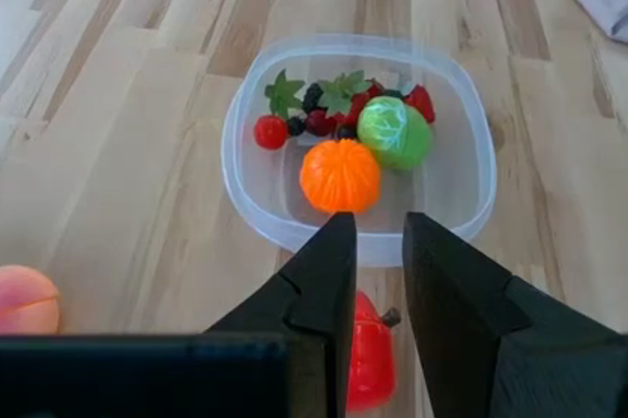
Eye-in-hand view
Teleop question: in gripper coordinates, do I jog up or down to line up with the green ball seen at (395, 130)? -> Down
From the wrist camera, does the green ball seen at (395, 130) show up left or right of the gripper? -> Right
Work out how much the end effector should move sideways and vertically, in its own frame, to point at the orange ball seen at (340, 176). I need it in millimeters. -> Left 13 mm, down 62 mm
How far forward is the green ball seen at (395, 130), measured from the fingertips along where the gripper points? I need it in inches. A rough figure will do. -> 8 in
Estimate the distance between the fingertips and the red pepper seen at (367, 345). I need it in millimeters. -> 154 mm
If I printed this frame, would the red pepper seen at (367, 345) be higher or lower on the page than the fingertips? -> Lower
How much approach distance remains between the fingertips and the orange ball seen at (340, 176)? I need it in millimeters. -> 185 mm
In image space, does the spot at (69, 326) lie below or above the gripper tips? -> Below
